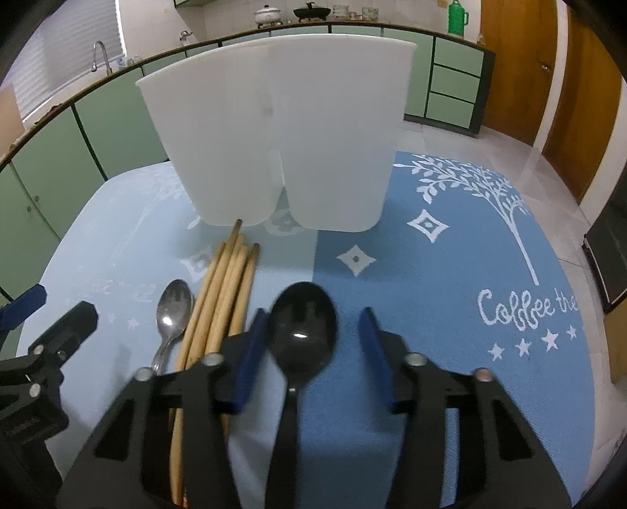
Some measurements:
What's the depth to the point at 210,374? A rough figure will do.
Depth: 7 cm.

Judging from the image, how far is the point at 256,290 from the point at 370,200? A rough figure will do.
~9 cm

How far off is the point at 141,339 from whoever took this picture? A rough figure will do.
Around 12 cm.

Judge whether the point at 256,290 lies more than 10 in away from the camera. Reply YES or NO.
NO

